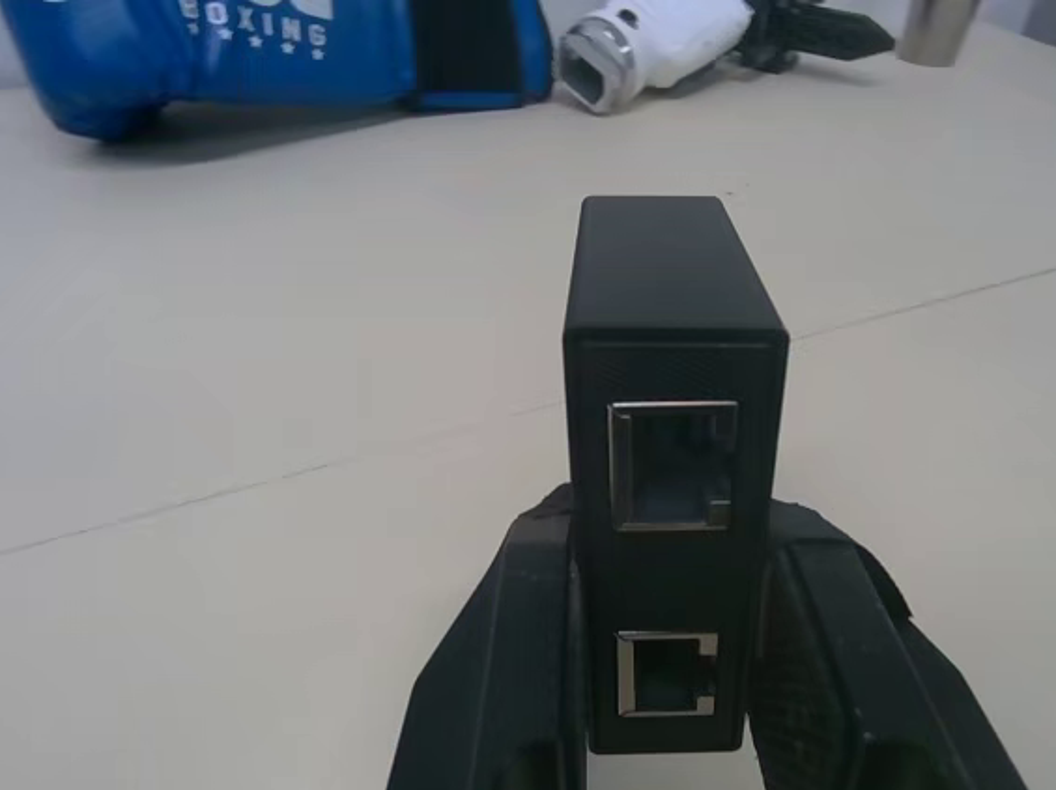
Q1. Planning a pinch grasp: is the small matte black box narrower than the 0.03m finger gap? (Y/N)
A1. Y

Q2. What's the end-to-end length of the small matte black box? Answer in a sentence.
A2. The real-world length of the small matte black box comes to approximately 0.070m.

